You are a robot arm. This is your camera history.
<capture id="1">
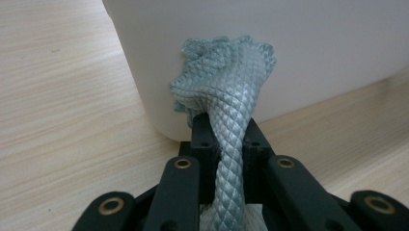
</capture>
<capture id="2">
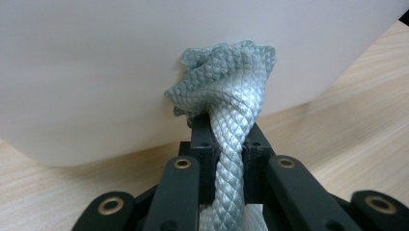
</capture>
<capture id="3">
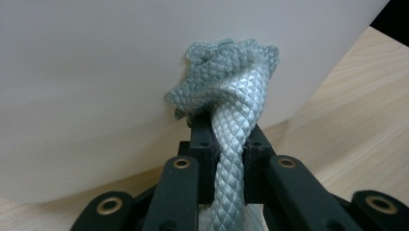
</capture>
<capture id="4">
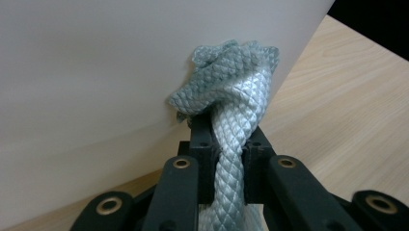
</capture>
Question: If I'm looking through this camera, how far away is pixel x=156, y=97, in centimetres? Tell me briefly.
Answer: About 8.8 cm from the camera.

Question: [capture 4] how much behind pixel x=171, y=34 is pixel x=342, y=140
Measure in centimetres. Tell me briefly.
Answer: Pixel x=342, y=140 is farther by 13.4 cm.

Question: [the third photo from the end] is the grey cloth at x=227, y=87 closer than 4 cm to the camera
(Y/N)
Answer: N

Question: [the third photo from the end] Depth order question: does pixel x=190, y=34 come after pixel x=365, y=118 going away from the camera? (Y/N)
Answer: N

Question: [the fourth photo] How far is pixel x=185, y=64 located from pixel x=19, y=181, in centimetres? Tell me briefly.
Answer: I'd say 10.3 cm.

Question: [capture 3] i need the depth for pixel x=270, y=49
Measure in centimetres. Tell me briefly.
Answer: Somewhere near 8.9 cm.

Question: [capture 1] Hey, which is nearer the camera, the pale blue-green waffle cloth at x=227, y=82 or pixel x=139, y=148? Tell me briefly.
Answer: The pale blue-green waffle cloth at x=227, y=82 is closer to the camera.

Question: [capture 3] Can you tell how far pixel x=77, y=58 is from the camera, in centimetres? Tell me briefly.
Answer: Roughly 7.8 cm.

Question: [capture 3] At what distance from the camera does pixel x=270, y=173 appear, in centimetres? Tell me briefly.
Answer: Looks like 6.7 cm.

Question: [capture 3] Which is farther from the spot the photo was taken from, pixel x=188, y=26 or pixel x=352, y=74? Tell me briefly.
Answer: The farther one is pixel x=352, y=74.

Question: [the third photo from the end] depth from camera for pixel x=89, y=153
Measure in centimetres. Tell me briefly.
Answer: 13.0 cm or so.

